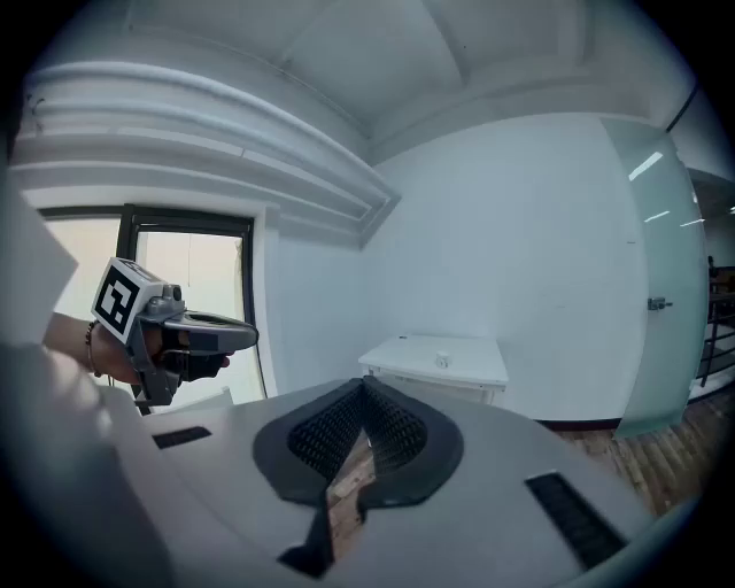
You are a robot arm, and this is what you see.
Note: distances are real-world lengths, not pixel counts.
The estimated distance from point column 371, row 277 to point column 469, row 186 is 46.2 inches.
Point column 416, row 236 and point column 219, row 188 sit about 58.5 inches from each other.
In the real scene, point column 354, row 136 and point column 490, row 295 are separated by 84.3 inches, point to point.
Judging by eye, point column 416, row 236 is 55.6 inches from the camera.
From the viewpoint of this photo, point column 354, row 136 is 63.2 inches away.
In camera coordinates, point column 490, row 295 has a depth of 42.5 inches.
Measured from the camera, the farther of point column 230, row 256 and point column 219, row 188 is point column 230, row 256.
